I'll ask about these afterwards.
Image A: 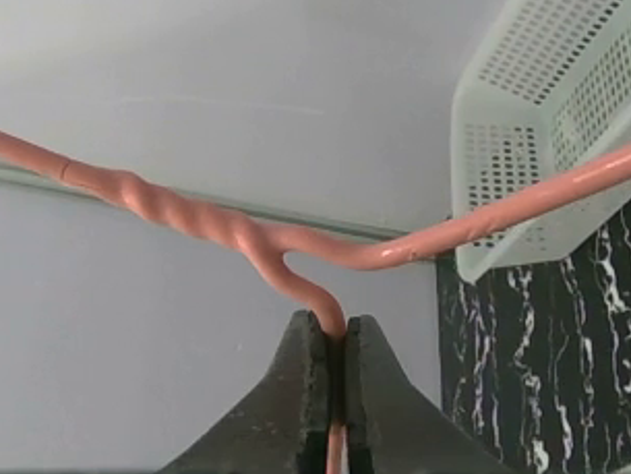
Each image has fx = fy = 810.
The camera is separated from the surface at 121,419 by 99.3 centimeters.
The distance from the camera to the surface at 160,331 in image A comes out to 106.2 centimeters.
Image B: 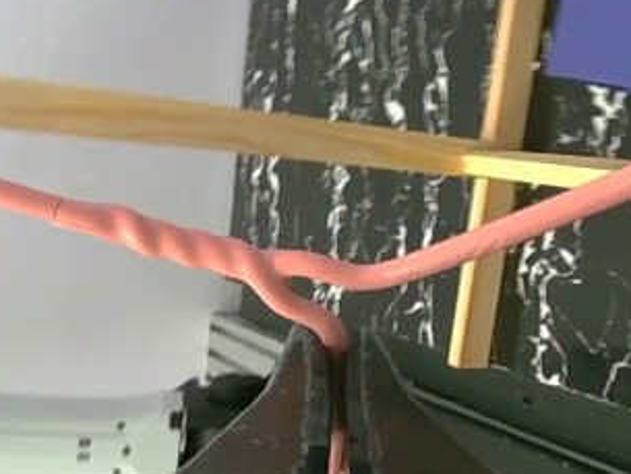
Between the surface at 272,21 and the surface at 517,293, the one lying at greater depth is the surface at 272,21.
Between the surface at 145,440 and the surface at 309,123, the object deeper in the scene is the surface at 145,440.
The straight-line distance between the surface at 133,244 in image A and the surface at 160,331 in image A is 13.1 centimeters.
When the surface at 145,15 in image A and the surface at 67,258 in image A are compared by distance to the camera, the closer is the surface at 145,15 in image A.
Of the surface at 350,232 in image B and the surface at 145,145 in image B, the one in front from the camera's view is the surface at 350,232 in image B.
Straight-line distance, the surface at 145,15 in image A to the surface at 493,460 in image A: 85.5 centimeters.
